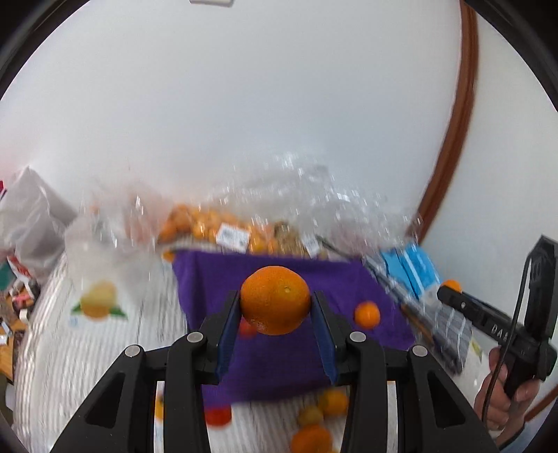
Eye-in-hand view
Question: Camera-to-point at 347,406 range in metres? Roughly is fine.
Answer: About 0.18 m.

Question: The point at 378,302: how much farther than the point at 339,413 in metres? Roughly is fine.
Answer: Around 0.18 m deeper.

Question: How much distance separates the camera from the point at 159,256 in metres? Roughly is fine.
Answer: Maybe 0.32 m.

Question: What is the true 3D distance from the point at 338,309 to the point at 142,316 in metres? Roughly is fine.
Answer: approx 0.29 m

